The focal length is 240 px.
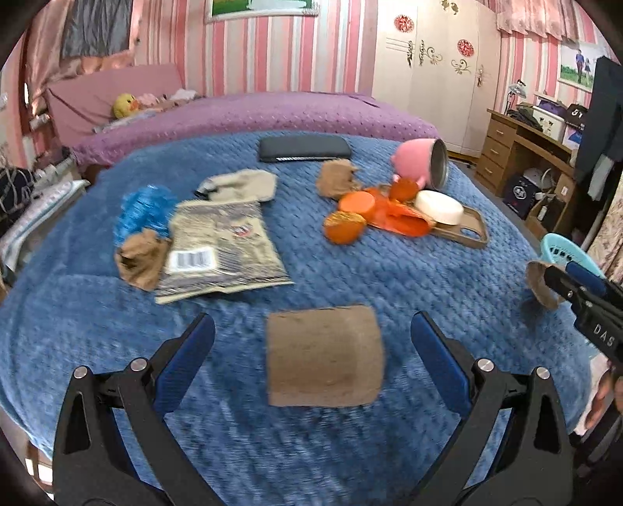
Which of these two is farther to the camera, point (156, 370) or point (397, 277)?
point (397, 277)

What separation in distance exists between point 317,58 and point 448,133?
1707mm

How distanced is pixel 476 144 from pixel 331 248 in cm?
301.4

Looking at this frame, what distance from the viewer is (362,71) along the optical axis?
7.087 feet

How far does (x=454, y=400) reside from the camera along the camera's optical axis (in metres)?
0.058

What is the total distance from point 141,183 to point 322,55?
9.221ft

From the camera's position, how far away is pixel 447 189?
0.312 m

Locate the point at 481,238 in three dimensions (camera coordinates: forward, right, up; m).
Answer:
(0.233, 0.200, 0.011)

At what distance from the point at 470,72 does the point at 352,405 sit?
3028 mm

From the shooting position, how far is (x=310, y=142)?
38.7cm

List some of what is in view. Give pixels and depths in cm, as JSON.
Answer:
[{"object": "bed", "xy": [351, 273], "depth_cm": 18.8}, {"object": "cardboard tube", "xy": [325, 354], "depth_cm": 9.9}, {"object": "flattened packet", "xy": [222, 249], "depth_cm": 17.1}]

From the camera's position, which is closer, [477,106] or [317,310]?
[317,310]

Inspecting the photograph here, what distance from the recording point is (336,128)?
3.007 feet

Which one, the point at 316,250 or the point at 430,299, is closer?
the point at 430,299

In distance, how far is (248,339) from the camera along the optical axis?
13.5 centimetres

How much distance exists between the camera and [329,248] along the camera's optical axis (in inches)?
8.22

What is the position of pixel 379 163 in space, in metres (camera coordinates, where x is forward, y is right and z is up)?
(0.380, 0.115, 0.143)

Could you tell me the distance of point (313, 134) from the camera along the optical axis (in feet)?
1.483
